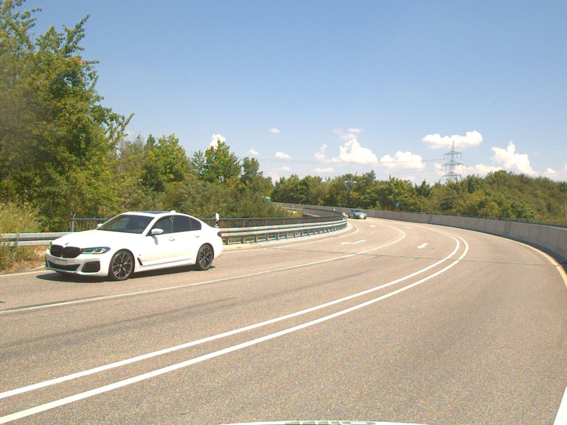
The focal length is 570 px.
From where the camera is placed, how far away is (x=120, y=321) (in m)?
8.27

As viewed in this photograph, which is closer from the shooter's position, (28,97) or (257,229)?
(28,97)

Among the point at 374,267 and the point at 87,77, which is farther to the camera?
the point at 87,77

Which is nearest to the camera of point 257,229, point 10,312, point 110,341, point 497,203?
point 110,341

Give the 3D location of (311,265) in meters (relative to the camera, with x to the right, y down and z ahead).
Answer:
(0.88, 1.56, 17.83)

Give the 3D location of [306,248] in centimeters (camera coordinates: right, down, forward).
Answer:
(99, 150, 2504)

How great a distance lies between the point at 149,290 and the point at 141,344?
4857 millimetres

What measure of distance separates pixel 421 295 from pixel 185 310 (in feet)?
16.3

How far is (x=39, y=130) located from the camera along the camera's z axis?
2161cm

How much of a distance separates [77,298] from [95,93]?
16580 millimetres

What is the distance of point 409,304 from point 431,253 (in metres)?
14.4

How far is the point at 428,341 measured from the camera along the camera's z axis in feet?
24.3

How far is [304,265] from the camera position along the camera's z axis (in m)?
17.7

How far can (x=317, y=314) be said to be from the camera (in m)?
9.11

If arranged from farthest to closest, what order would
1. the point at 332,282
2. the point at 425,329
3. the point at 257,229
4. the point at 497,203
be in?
the point at 497,203 → the point at 257,229 → the point at 332,282 → the point at 425,329

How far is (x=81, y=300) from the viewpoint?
10153mm

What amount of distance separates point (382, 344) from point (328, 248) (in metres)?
18.8

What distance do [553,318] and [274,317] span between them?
4.59 metres

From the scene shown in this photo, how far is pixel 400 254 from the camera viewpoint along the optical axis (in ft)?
76.0

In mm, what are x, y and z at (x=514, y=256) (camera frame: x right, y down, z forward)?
(9619, 1754, 23578)

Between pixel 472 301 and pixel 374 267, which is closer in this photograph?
pixel 472 301

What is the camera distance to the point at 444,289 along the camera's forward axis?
42.0 feet

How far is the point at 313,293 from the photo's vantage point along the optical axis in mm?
11678
